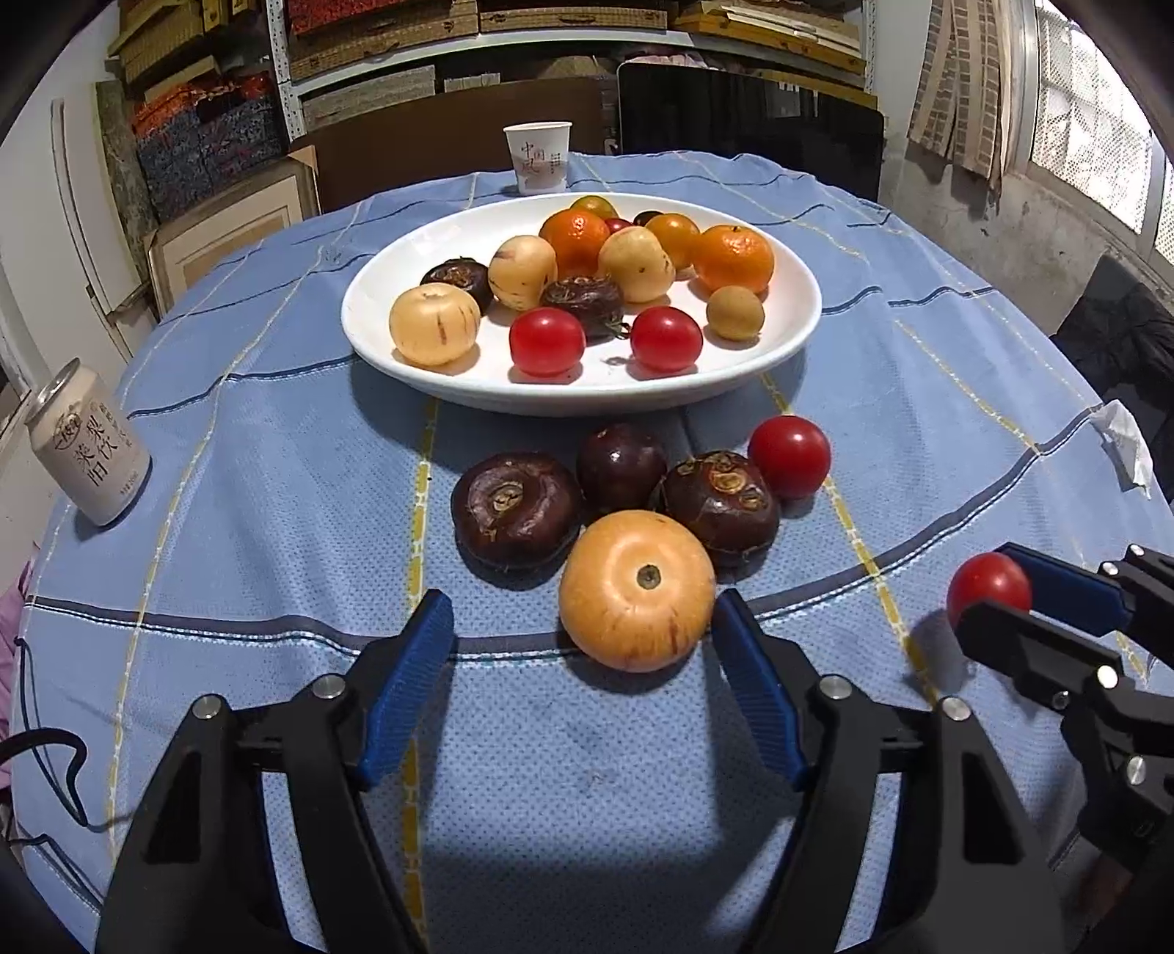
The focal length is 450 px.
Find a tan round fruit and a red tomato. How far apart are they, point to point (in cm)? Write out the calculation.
Tan round fruit: at (637, 591), depth ≈ 10.8 cm
Red tomato: at (789, 457), depth ≈ 14.1 cm
Difference across the image ≈ 6.7 cm
Depth difference = 14.1 - 10.8 = 3.3 cm
Distance = sqrt(difference across the image^2 + depth difference^2) = sqrt(6.7^2 + 3.3^2) = 7.5 cm
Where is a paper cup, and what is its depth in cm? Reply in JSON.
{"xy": [538, 158], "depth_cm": 37.9}
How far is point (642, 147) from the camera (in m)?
1.00
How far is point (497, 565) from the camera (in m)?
0.13
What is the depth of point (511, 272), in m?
0.20
